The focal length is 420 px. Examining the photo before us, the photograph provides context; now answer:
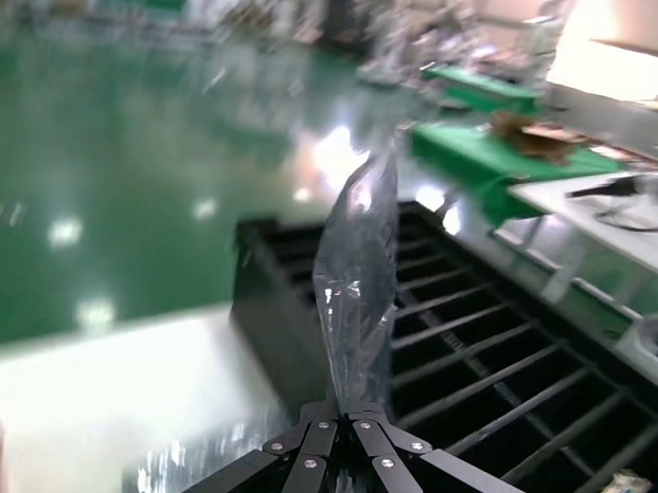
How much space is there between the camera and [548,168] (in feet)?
5.618

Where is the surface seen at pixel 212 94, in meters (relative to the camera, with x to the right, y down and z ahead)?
(-1.271, -1.658, 4.499)

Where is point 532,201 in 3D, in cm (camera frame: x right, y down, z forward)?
(72.2, -16.0, 147.7)

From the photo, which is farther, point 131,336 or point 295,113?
point 295,113

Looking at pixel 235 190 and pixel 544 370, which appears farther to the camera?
pixel 235 190

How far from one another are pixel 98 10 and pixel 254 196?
4.423m

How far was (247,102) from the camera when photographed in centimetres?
450.8

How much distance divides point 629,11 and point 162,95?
4.729m

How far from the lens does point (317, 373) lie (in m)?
0.403

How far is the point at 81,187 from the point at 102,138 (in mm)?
801

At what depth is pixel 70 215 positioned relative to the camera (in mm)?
2177

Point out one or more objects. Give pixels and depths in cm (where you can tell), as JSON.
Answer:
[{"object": "crinkly translucent grey plastic bag", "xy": [358, 280]}, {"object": "green floor", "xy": [116, 152], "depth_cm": 288.1}, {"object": "tray", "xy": [464, 354], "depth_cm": 45.5}]

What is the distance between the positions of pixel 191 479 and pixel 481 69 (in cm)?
622.8

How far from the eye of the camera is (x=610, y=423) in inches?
17.10

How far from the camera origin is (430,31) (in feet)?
19.170

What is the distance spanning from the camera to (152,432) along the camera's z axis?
43.3 cm

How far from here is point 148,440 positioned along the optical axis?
0.425 meters

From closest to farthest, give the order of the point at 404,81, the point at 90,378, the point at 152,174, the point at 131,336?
the point at 90,378, the point at 131,336, the point at 152,174, the point at 404,81
